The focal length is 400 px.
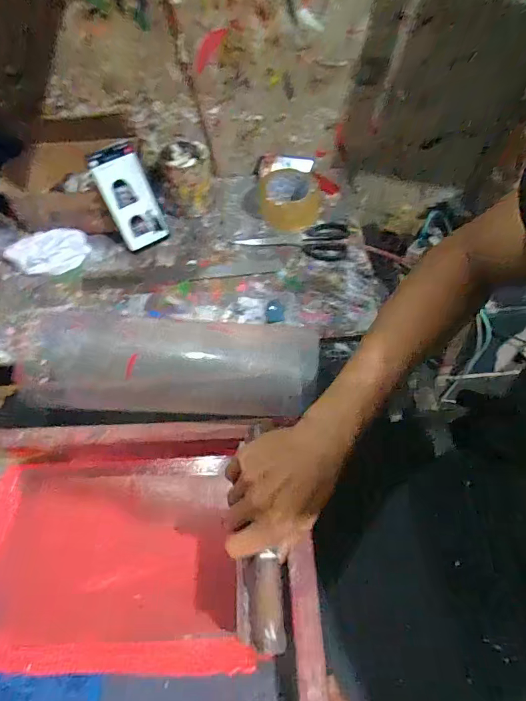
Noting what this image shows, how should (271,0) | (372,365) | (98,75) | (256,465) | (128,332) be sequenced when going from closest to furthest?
(256,465), (372,365), (128,332), (271,0), (98,75)

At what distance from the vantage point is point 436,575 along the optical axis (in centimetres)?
46.7

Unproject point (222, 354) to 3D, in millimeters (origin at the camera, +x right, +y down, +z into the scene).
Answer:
(-49, 5, 484)

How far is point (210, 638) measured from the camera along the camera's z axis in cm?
39.7

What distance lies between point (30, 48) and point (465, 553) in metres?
0.91

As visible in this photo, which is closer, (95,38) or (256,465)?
(256,465)

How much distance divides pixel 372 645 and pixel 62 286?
646mm

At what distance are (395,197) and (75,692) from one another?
934mm

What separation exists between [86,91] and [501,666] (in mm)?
938

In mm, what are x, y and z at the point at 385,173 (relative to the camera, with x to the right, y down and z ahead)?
(251, -365, 828)

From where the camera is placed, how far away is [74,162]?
2.430 ft

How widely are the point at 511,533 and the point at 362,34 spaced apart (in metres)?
0.72

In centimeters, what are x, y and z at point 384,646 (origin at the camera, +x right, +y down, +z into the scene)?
(12.6, 30.7, 42.1)

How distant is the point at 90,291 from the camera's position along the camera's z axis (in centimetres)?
64.3

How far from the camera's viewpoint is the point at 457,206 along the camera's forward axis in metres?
0.85

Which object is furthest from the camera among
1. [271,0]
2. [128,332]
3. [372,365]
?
[271,0]

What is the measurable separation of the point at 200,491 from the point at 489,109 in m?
0.82

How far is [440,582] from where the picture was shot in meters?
0.46

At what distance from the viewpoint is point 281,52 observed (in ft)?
2.08

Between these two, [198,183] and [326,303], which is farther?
[198,183]

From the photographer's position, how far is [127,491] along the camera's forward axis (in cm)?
48.2

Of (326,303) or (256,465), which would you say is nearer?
(256,465)

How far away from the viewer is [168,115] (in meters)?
0.70
